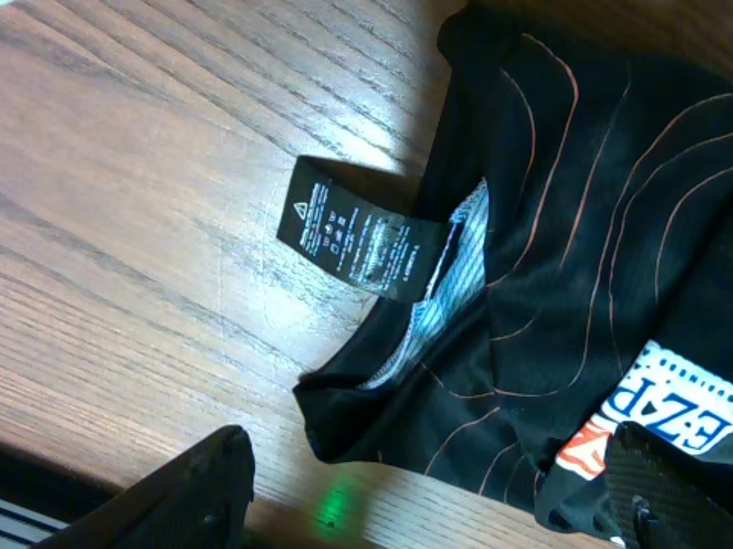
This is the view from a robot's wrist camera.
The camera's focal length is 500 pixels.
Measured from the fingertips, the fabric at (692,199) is ten centimetres away.
